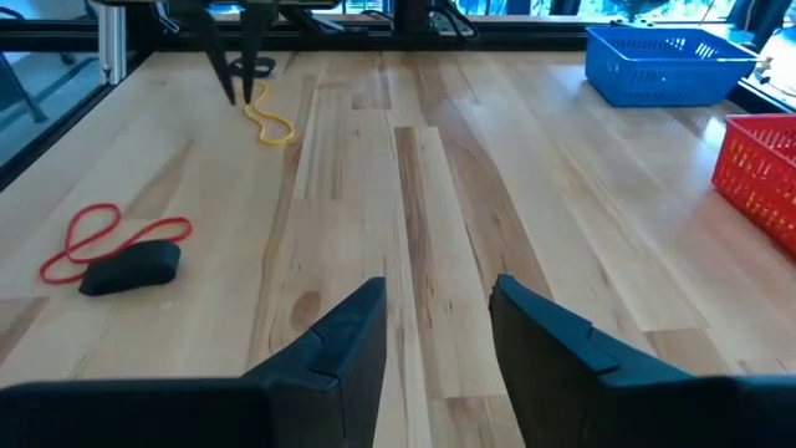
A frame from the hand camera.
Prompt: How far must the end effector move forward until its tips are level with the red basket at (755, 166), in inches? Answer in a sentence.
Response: To be level with the red basket at (755, 166), the gripper must still advance 8 in.

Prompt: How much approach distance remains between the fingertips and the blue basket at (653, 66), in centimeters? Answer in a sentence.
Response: Moving straight along its axis, the tool tip reaches the level of the blue basket at (653, 66) after 36 cm.

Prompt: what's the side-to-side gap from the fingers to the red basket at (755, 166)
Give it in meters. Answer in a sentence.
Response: In the left-right direction, the red basket at (755, 166) is displaced from the claw by 0.25 m right.

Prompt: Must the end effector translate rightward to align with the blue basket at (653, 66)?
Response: yep

